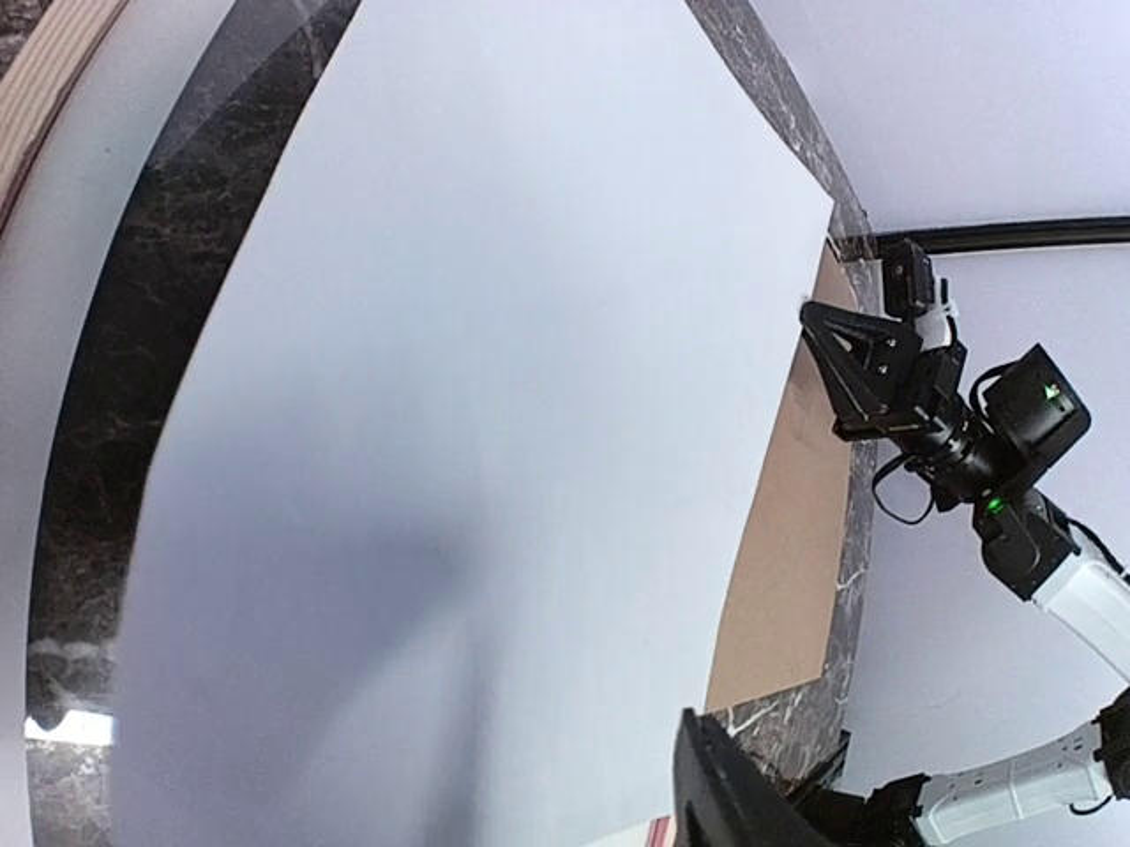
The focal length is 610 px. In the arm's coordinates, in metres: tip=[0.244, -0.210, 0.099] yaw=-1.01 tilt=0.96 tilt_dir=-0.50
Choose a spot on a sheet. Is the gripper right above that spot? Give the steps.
Sheet: at (452, 480)
Going straight down, the gripper lands at: (314, 632)
Error right in the image ~ 0.052 m
Error up in the image ~ 0.037 m
Image right, in the arm's axes = (cos(yaw), sin(yaw)) = (cos(-1.01), sin(-1.01)) = (0.532, -0.847)
Image up, in the arm's axes = (-sin(yaw), cos(yaw)) = (0.847, 0.532)
Move = error right * image right + error up * image up = 0.052 * (0.532, -0.847) + 0.037 * (0.847, 0.532) = (0.059, -0.024) m
Target = tip + move = (0.244, -0.210) + (0.059, -0.024) = (0.303, -0.234) m
Distance to move = sqrt(0.059**2 + (-0.024)**2) = 0.064 m
Lined up (within 0.02 m)? 0.064 >= 0.02, so no
